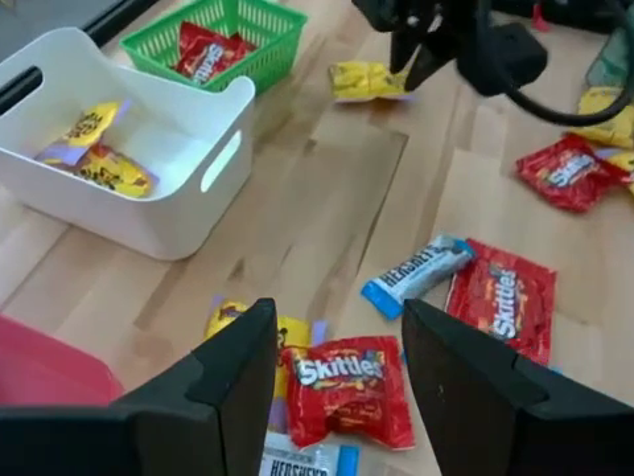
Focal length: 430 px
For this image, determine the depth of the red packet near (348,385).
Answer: ~25.3cm.
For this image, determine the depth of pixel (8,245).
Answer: ~32.0cm.
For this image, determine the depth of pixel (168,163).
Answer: ~37.0cm.
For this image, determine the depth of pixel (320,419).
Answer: ~24.0cm.
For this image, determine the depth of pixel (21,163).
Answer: ~27.0cm.
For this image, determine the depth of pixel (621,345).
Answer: ~29.8cm.
